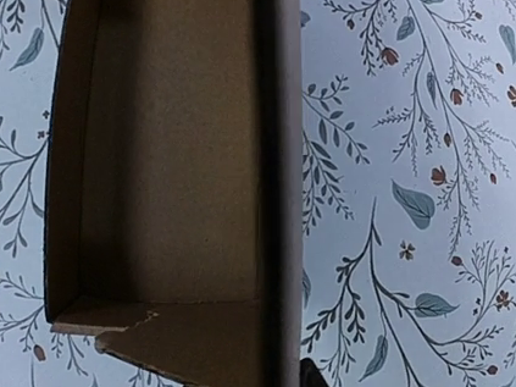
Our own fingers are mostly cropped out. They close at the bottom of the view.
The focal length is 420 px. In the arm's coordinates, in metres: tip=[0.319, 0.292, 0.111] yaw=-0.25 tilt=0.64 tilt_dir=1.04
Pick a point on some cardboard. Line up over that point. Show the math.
Cardboard: at (172, 232)
Where the gripper would land: (228, 339)
Error right in the image: about -0.017 m
Error up in the image: about 0.038 m
Image right, in the arm's axes = (cos(yaw), sin(yaw)) = (cos(-0.25), sin(-0.25)) = (0.969, -0.247)
Image up, in the arm's axes = (-sin(yaw), cos(yaw)) = (0.247, 0.969)
Move = error right * image right + error up * image up = -0.017 * (0.969, -0.247) + 0.038 * (0.247, 0.969) = (-0.007, 0.041) m
New position = tip + move = (0.319, 0.292) + (-0.007, 0.041) = (0.312, 0.333) m
Length of the move = sqrt((-0.007)^2 + 0.041^2) = 0.042 m
Lined up before the move (within 0.02 m)? 0.042 >= 0.02, so no
